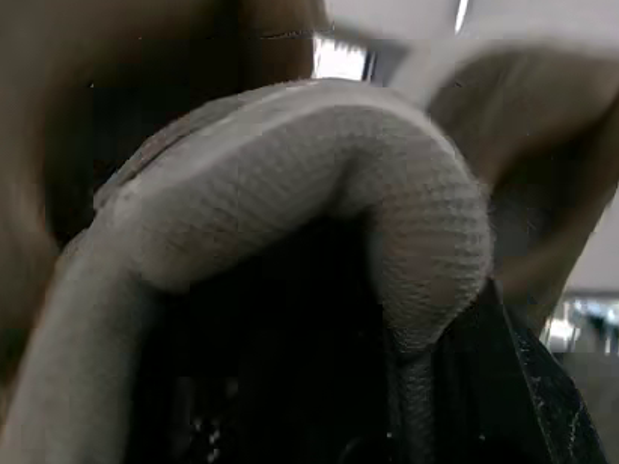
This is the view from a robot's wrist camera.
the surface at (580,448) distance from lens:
0.060 m
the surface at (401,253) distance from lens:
0.062 m
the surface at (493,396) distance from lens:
0.062 m
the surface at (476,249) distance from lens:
0.063 m
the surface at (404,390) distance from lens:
0.064 m
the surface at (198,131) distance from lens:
0.061 m
